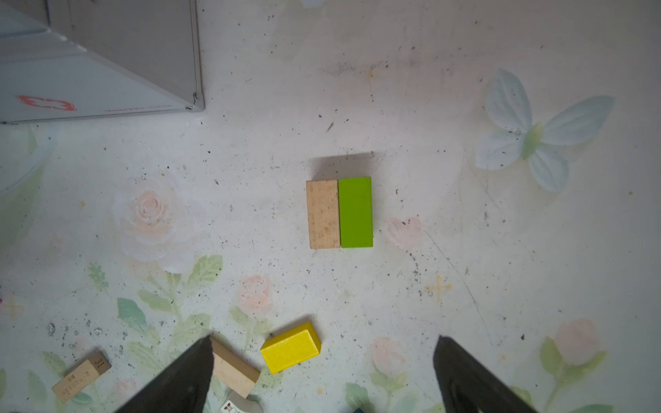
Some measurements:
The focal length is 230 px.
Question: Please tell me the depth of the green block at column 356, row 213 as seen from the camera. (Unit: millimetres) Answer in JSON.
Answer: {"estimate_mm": 209}

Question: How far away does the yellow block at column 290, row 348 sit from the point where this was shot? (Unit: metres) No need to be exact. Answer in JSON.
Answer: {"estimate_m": 0.25}

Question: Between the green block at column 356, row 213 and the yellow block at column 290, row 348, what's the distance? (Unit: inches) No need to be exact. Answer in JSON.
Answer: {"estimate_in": 6}

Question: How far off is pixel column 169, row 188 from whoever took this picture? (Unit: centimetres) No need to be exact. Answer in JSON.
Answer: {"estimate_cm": 26}

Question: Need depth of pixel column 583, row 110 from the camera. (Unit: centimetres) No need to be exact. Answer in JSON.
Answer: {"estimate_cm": 21}

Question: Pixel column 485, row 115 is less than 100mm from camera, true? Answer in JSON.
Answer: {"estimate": false}

